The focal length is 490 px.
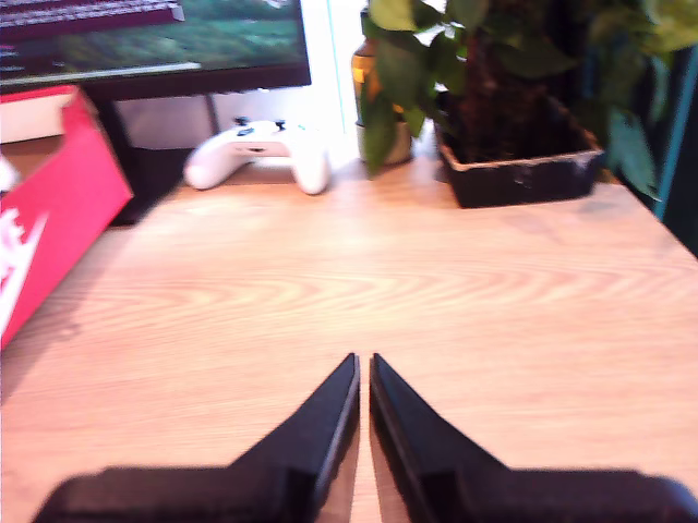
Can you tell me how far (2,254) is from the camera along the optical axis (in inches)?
13.02

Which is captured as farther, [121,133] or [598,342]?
[121,133]

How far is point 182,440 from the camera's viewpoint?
0.871 feet

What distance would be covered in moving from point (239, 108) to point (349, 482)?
0.546m

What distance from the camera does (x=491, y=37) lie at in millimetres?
378

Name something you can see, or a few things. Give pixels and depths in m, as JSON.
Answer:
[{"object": "bare desk", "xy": [435, 282], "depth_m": 0.354}]

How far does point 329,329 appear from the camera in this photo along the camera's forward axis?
0.325 meters

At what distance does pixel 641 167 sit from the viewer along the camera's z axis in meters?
0.460

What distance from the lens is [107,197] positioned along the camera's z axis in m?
0.461

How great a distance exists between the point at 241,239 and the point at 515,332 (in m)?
0.246

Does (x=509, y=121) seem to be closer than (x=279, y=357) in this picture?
No

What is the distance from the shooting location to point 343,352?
1.005ft

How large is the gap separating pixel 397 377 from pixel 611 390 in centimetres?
19.8

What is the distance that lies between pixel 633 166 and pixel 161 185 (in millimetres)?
469

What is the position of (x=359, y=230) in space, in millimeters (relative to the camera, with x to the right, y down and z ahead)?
(3, -27, 426)

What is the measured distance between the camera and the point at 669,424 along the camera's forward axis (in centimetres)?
24.1

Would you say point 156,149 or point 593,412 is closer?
point 593,412

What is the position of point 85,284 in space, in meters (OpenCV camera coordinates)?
(-0.217, 0.019, 0.401)
